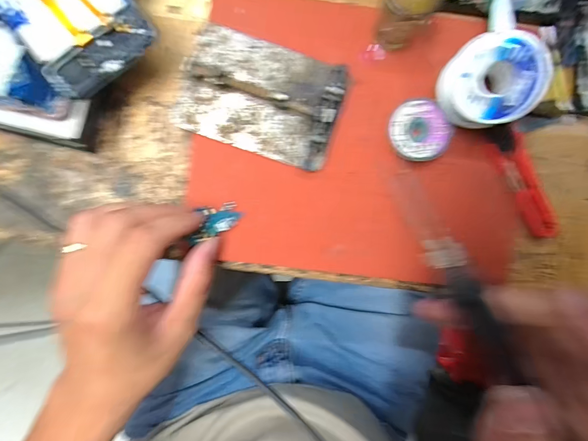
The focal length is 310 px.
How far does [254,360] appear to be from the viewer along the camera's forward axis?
0.375m

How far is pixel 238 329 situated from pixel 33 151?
26.0cm

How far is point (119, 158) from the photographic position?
0.238 metres

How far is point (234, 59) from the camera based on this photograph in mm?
227

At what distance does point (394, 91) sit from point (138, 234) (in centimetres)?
20.9

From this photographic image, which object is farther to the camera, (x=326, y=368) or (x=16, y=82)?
(x=326, y=368)

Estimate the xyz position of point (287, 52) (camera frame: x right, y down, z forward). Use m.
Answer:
(-0.005, -0.125, 0.230)

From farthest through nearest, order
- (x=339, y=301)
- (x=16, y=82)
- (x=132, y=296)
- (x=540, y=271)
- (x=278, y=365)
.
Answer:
(x=339, y=301), (x=278, y=365), (x=540, y=271), (x=16, y=82), (x=132, y=296)

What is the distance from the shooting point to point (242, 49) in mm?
229

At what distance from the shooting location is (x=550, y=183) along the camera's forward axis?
245 millimetres

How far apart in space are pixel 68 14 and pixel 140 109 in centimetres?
6.6

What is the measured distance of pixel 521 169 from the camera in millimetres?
230

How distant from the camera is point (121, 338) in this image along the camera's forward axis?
173mm

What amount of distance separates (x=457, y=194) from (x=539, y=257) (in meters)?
0.086

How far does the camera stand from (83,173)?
0.238 meters

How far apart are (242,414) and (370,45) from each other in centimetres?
34.3

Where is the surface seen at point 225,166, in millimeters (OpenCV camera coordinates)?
(-52, -41, 233)

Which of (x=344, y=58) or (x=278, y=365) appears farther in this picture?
(x=278, y=365)

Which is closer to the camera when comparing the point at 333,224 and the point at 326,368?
the point at 333,224

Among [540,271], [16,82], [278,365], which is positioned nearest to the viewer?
[16,82]

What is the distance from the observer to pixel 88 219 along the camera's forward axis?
193mm

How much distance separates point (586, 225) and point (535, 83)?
0.418ft

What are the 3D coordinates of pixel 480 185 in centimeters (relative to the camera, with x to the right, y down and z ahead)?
(14.0, -2.6, 23.1)
